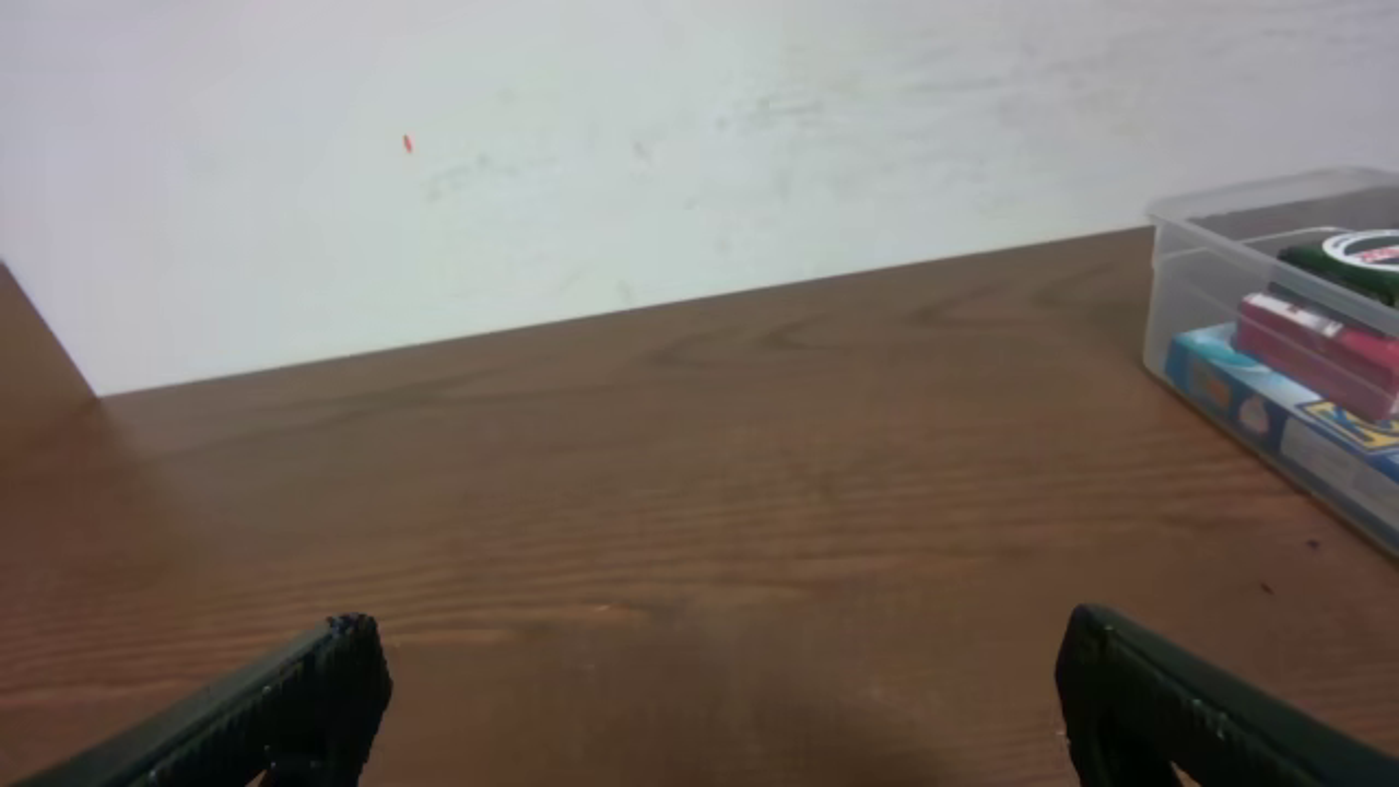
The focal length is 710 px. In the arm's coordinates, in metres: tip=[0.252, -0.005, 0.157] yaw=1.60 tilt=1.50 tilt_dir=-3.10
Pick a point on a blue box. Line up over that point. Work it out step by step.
Blue box: at (1334, 449)
Spot straight below the gripper: below the picture
Error right in the picture ≈ 0.264 m
Error up in the picture ≈ 0.192 m
Picture right, in the arm's axes = (cos(yaw), sin(yaw)) = (cos(1.60), sin(1.60)) = (-0.029, 1.000)
Picture up, in the arm's axes = (-sin(yaw), cos(yaw)) = (-1.000, -0.029)
Move = error right * picture right + error up * picture up = 0.264 * (-0.029, 1.000) + 0.192 * (-1.000, -0.029) = (-0.200, 0.258) m
Goal = tip + move = (0.252, -0.005) + (-0.200, 0.258) = (0.052, 0.253) m
Distance to move = sqrt((-0.200)^2 + 0.258^2) = 0.326 m
Already lined up (within 0.02 m)? 0.326 >= 0.02, so no
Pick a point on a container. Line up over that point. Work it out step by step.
Container: at (1260, 361)
Spot straight below the gripper: below the picture
Error right in the picture ≈ 0.272 m
Error up in the picture ≈ 0.257 m
Picture right, in the arm's axes = (cos(yaw), sin(yaw)) = (cos(1.60), sin(1.60)) = (-0.029, 1.000)
Picture up, in the arm's axes = (-sin(yaw), cos(yaw)) = (-1.000, -0.029)
Move = error right * picture right + error up * picture up = 0.272 * (-0.029, 1.000) + 0.257 * (-1.000, -0.029) = (-0.265, 0.265) m
Goal = tip + move = (0.252, -0.005) + (-0.265, 0.265) = (-0.013, 0.260) m
Distance to move = sqrt((-0.265)^2 + 0.265^2) = 0.375 m
Already lined up (within 0.02 m)? 0.375 >= 0.02, so no
